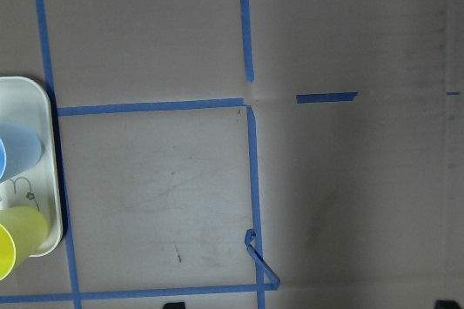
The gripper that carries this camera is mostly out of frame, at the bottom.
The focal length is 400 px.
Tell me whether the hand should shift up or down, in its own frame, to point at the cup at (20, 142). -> Up.
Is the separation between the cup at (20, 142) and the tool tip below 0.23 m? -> Nope.
